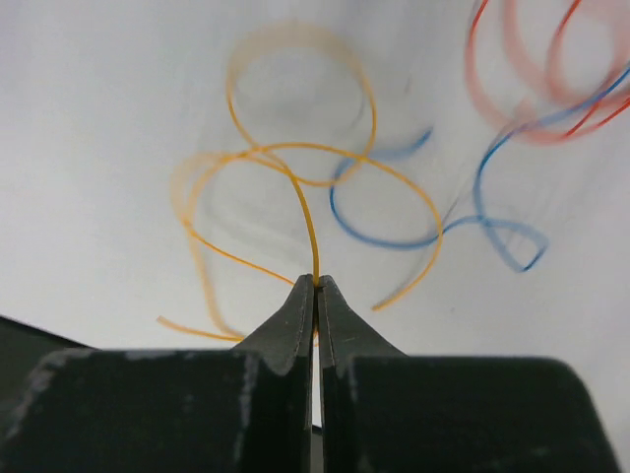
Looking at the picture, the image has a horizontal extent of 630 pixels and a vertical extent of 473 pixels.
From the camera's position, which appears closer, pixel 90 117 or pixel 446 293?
pixel 90 117

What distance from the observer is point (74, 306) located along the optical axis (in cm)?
26.5

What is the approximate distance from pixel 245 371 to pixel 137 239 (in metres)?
0.24

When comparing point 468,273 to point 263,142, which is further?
point 468,273

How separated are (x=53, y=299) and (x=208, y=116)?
0.560 ft

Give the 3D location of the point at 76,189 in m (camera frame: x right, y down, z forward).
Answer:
(-0.149, -0.030, 0.233)

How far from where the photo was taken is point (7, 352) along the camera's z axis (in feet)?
0.91

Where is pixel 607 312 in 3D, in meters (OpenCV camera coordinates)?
(0.192, 0.049, 0.253)

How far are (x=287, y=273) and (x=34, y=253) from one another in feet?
0.55

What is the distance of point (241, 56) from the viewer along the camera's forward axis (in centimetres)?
20.2

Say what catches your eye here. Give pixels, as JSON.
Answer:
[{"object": "orange cable", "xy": [306, 212]}]

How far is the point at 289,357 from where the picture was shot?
0.07m

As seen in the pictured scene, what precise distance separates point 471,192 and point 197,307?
0.627ft

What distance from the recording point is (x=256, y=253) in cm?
24.5

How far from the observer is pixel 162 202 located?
23.4cm

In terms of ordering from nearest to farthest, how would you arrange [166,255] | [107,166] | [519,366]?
[519,366] < [107,166] < [166,255]

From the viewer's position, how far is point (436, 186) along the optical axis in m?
0.23

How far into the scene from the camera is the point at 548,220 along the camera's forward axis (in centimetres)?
23.0
